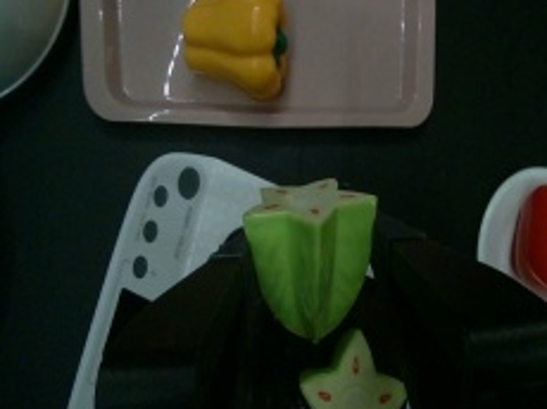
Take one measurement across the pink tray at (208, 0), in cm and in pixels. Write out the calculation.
Actual size ~ 23.4 cm
Edge pixels: (82, 0), (434, 0)
Size in pixels = 434 - 82 = 352 px
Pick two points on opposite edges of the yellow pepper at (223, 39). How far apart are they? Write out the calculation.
Actual size ~ 6.0 cm
Edge pixels: (184, 39), (286, 39)
Size in pixels = 286 - 184 = 102 px
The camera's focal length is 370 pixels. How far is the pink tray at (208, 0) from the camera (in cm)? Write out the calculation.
Depth = focal length * actual size / size in pixels = 370 * 23.4 / 352 = 24.6 cm
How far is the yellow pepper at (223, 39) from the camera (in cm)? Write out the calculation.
Depth = focal length * actual size / size in pixels = 370 * 6.0 / 102 = 21.8 cm
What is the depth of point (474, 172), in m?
0.268
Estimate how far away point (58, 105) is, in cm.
23.3
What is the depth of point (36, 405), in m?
0.217
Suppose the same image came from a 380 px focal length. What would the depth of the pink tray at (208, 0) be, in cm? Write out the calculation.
Depth = focal length * actual size / size in pixels = 380 * 23.4 / 352 = 25.3 cm
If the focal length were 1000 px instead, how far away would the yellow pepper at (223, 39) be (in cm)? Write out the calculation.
Depth = focal length * actual size / size in pixels = 1000 * 6.0 / 102 = 58.8 cm
